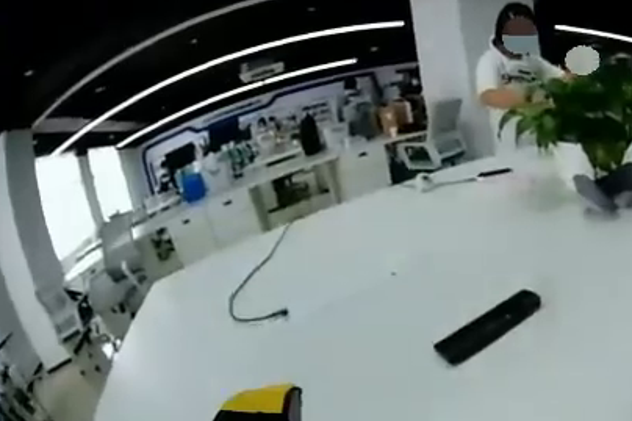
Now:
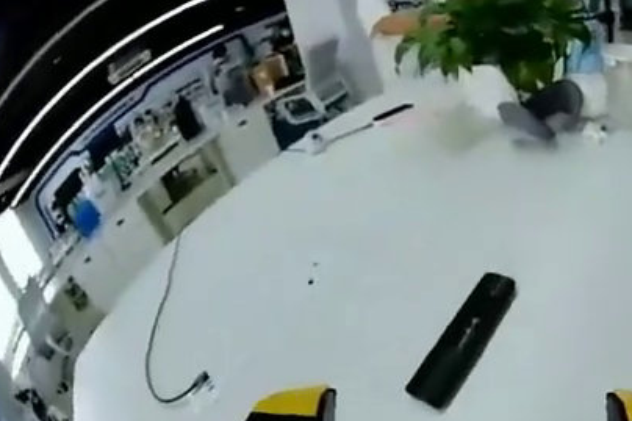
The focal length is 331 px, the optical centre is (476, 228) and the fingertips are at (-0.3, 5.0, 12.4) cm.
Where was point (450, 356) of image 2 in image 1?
[477, 333]
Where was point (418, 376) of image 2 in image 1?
[448, 340]
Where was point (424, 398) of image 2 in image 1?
[446, 356]
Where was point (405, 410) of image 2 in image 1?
[429, 363]
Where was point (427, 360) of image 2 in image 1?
[460, 331]
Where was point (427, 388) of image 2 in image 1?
[451, 350]
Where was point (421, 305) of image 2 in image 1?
[470, 302]
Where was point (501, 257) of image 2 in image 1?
[541, 283]
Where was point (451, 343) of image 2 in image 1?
[481, 325]
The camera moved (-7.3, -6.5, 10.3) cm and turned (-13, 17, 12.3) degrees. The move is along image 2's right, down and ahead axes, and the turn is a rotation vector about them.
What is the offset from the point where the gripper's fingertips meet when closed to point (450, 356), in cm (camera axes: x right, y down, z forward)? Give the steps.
In image 1: (477, 333)
Lens distortion: small
Corrected for the turn = (477, 333) rotated by (13, -17, -12.3) degrees = (393, 265)
Parallax in y = 265 - 356 = -91 px
Pixels from centre = 265 - 228 = 37 px
Depth = (focal length * move down - pixels from centre * move ahead) / parallax = (331 * (-6.5) - 37 * 10.3) / (-91) = (-2151.5 - 381.1) / (-91) = -2532.6 / (-91) = 27.8 cm
Right of the camera: about -2.2 cm
Down from the camera: about 11.4 cm
From the fingertips = (right, down, depth) - fingertips = (-2.2, 11.4, 27.8) - (-0.3, 5.0, 12.4) = (-1.9, 6.4, 15.4) cm
Between the fingers? no
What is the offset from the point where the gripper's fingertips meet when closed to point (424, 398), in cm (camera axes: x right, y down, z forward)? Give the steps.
In image 1: (446, 356)
Lens distortion: too large to triangulate
Estimated depth: about 24.8 cm
Right of the camera: about -4.3 cm
Down from the camera: about 14.1 cm
From the fingertips = (right, down, depth) - fingertips = (-4.3, 14.1, 24.8) - (-0.3, 5.0, 12.4) = (-4.0, 9.1, 12.4) cm
Between the fingers? no
